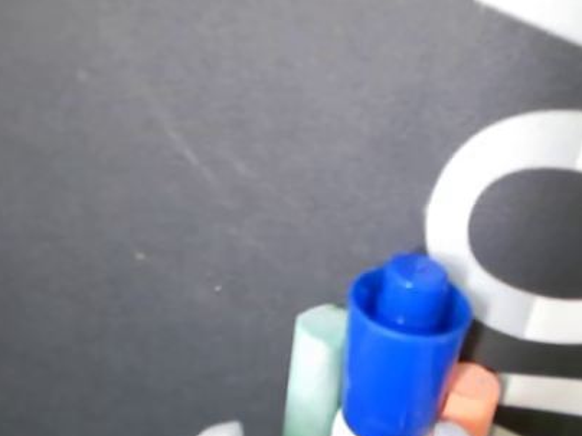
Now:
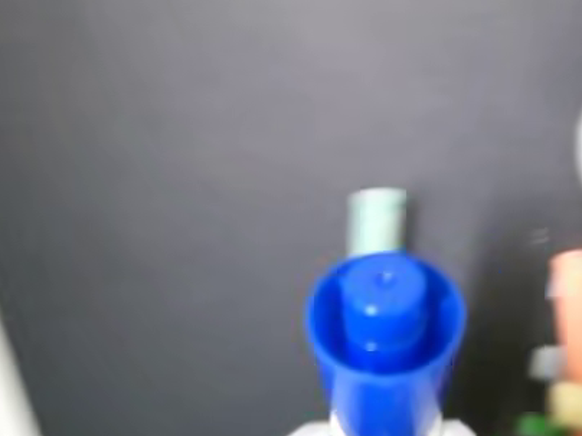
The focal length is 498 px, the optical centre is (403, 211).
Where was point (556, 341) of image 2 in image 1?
out of view
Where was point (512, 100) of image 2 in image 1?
[343, 168]
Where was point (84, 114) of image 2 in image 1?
out of view
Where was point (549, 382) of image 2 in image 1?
out of view
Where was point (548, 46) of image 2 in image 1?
[384, 107]
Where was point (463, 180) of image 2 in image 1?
[288, 262]
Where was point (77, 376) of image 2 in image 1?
out of view
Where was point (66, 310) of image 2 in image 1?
out of view
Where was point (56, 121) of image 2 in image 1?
out of view
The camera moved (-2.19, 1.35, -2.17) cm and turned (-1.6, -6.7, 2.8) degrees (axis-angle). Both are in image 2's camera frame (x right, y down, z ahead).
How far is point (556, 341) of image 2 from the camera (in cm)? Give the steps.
Same point in image 1: out of view, so can't triangulate
Depth ≈ 11.9 cm
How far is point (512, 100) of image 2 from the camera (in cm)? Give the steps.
Same point in image 1: (343, 168)
Lens distortion: small
Without the rotation = (343, 168) rotated by (1.6, 6.7, -2.8) degrees = (399, 156)
Shift in x = 399 − 512 = -113 px
Pixels from centre = 399 − 403 = -4 px
Depth = (focal length × move right − pixels from centre × move ahead) ÷ shift = (498 × (-2.19) − (-4) × (-2.17)) ÷ (-113) = (-1090.62 − 8.68) ÷ (-113) = -1099.3 ÷ (-113) = 9.7 cm
